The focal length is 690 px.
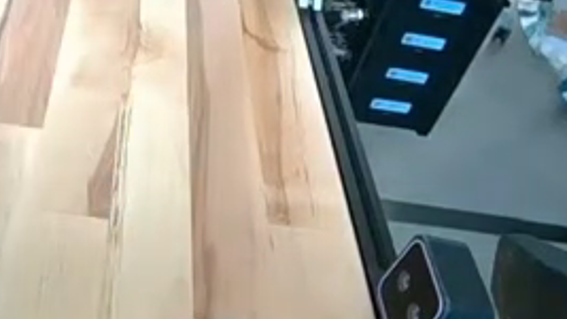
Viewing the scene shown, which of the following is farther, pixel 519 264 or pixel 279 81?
pixel 279 81

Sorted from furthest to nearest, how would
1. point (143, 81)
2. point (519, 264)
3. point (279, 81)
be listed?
point (279, 81) → point (143, 81) → point (519, 264)

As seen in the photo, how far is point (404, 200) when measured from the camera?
187.0 cm

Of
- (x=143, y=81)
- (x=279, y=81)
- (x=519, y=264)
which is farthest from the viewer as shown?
(x=279, y=81)

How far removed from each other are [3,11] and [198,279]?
257 mm

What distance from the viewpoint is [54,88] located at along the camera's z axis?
1.380ft

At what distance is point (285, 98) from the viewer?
488 millimetres

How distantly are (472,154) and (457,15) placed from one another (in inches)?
57.12

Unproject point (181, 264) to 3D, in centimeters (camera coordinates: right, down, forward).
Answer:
(-5.3, 5.4, 35.0)

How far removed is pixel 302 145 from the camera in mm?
453

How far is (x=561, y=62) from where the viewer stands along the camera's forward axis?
2.629 m

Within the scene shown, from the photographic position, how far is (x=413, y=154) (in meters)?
2.039

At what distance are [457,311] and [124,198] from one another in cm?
17.8

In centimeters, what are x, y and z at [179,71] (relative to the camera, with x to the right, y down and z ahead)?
(-7.4, -6.1, 47.5)

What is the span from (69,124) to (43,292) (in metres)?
0.124

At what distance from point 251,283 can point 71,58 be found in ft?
0.673

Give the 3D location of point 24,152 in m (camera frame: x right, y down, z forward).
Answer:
(-0.147, -0.004, 0.372)

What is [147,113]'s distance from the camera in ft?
1.413

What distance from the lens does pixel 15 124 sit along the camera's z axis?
387 millimetres

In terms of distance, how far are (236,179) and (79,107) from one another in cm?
10.8

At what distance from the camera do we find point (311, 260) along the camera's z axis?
0.381 meters
